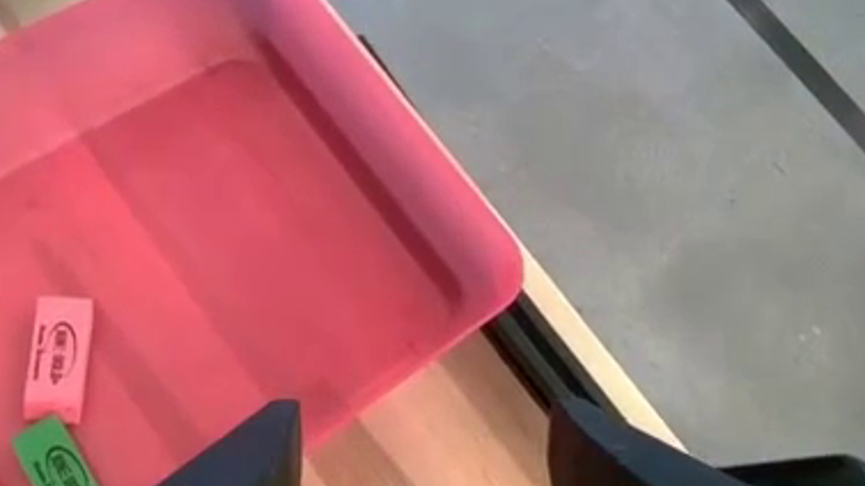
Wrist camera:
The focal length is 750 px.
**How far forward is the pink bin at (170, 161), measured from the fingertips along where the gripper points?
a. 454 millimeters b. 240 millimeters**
b

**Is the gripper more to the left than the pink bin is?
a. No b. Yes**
a

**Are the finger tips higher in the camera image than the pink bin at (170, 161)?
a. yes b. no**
b

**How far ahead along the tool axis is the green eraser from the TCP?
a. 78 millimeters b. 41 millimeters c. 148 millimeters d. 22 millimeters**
c

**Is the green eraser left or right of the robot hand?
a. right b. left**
b

